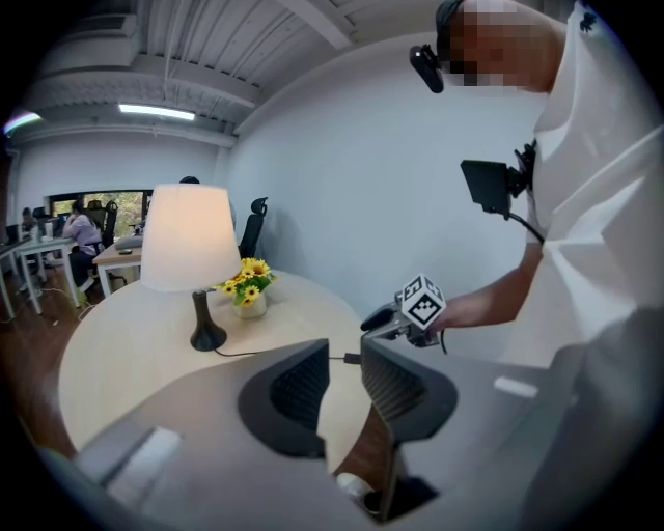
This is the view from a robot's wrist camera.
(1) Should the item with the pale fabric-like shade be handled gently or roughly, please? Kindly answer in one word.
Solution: Gently
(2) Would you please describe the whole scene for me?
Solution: A round, light wooden table stands near a plain pale wall, holding a table lamp and a small pot of yellow flowers. A person in a white top stands to the right, holding a device with a black-and-white patterned cube on it. In the background there are office desks and chairs, with people seated at the desks.
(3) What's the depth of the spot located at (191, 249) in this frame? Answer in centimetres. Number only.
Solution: 20.0
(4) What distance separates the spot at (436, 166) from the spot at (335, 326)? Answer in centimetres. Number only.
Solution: 87.1
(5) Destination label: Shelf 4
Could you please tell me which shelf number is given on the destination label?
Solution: The destination label gives shelf number 4.
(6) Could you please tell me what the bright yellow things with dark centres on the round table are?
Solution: Artificial or real sunflowers
